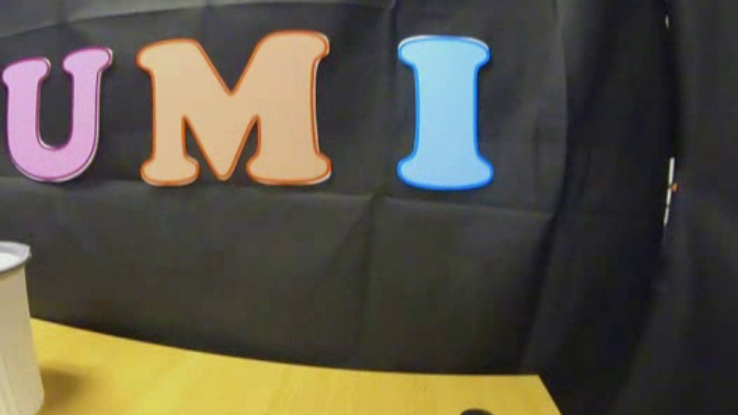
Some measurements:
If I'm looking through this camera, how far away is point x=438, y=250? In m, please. about 0.778 m
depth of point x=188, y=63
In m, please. about 0.752 m
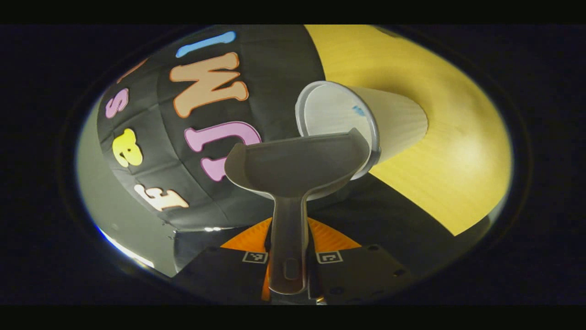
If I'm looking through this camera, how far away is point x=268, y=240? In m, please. about 0.096 m
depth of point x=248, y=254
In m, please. about 0.068 m
